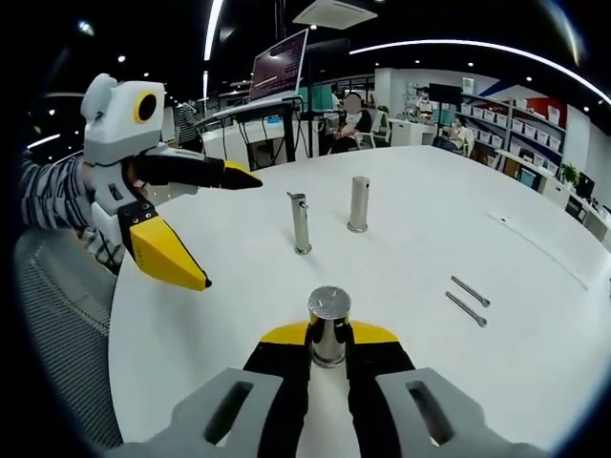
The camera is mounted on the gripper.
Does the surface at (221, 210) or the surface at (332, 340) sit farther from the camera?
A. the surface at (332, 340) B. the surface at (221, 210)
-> B
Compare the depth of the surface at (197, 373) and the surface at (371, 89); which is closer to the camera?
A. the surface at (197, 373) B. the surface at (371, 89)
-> A
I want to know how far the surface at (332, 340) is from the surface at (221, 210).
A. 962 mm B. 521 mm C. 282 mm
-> C
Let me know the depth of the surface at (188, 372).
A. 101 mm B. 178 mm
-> A
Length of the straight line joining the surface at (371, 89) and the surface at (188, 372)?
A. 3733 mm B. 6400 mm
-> B
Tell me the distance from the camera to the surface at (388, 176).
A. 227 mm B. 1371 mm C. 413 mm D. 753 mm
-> C
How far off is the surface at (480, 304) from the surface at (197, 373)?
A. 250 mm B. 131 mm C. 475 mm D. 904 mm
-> A
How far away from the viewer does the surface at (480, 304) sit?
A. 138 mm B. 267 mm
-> A
